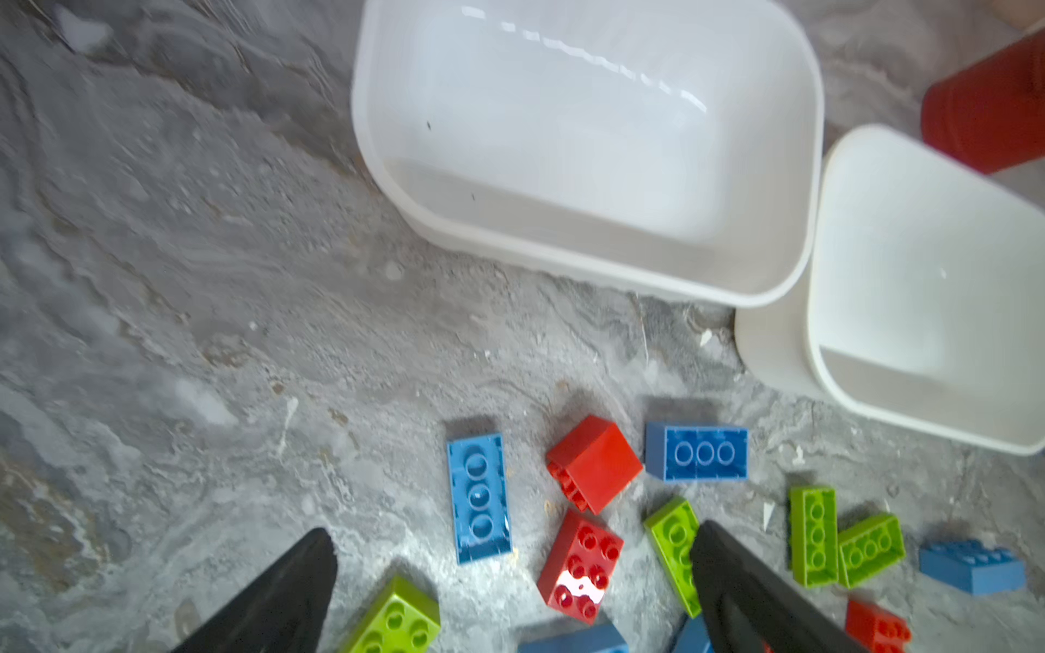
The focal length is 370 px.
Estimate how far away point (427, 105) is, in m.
0.21
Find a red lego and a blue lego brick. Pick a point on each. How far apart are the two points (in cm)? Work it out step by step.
Red lego: at (593, 463), depth ≈ 20.1 cm
Blue lego brick: at (477, 454), depth ≈ 20.5 cm
Difference across the image ≈ 6.5 cm
Depth difference = 20.5 - 20.1 = 0.4 cm
Total distance = sqrt(difference across the image^2 + depth difference^2) = sqrt(6.5^2 + 0.4^2) = 6.5 cm
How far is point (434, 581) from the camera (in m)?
0.21
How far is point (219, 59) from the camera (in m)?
0.19
